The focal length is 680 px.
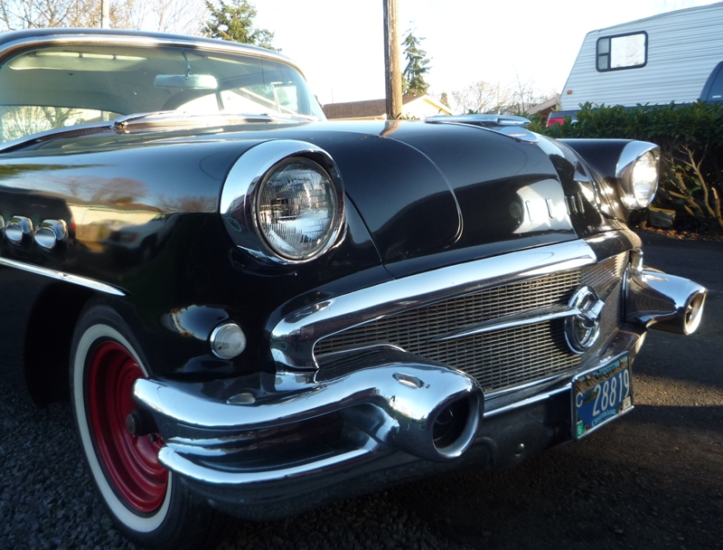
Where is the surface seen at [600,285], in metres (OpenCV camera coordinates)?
(0.79, 0.03, 2.25)

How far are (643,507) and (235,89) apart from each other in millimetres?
2376

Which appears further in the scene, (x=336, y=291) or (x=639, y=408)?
(x=639, y=408)

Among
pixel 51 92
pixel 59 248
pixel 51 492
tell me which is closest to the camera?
pixel 59 248

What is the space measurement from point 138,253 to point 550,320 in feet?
3.86

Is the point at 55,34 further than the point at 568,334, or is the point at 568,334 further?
the point at 55,34

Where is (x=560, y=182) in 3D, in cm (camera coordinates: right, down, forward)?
(64, -30, 218)

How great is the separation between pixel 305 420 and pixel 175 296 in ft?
1.40

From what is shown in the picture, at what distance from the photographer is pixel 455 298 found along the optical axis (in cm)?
175

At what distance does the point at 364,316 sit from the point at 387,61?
25.1ft

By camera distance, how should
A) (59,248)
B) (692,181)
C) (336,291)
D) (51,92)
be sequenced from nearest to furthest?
(336,291) < (59,248) < (51,92) < (692,181)

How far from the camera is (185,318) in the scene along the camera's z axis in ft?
5.24

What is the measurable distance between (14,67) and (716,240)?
21.4ft

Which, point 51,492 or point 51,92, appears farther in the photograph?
point 51,92

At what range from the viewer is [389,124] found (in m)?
2.33

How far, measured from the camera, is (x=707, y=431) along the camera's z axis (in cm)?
262

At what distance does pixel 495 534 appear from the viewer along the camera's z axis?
197 centimetres

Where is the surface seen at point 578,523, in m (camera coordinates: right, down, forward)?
(0.65, 0.74, 2.02)

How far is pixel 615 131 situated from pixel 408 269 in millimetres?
6350

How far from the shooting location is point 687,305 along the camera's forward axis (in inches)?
95.7

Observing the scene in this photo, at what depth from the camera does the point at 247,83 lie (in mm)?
3203

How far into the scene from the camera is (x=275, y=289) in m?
1.60

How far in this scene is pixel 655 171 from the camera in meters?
2.66
